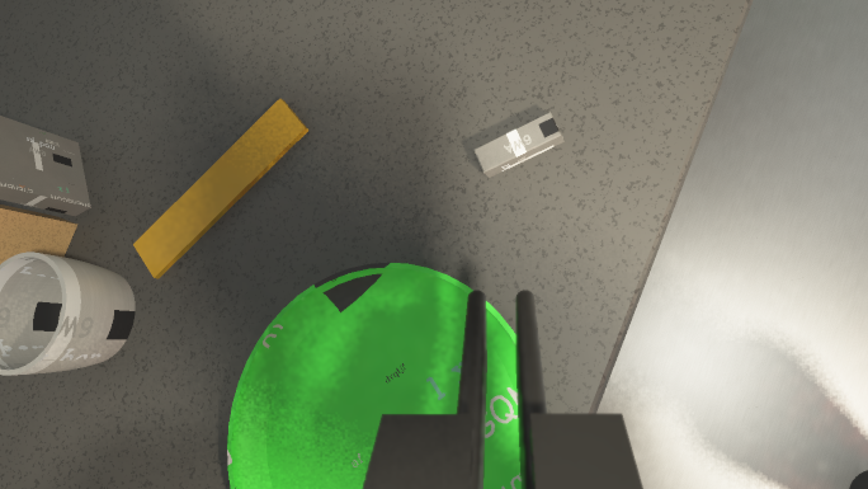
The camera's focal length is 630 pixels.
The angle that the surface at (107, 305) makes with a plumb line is 5°.
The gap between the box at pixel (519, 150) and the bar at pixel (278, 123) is 0.126 m.
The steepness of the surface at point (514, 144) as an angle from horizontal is 0°.
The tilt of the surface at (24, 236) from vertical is 0°.
